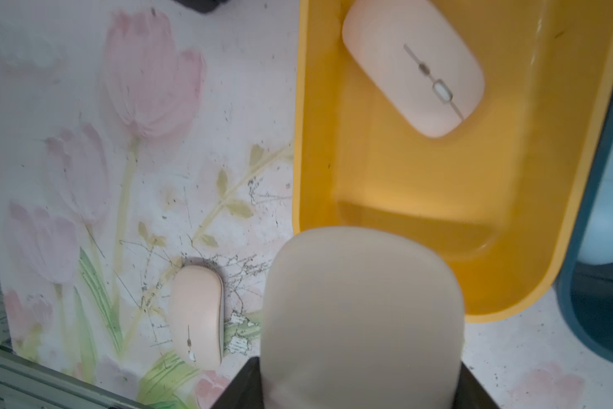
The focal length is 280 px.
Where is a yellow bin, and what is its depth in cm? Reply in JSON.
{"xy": [480, 191], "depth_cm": 21.6}
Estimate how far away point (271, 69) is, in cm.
23.4
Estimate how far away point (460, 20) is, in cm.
19.7
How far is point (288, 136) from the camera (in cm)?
24.3
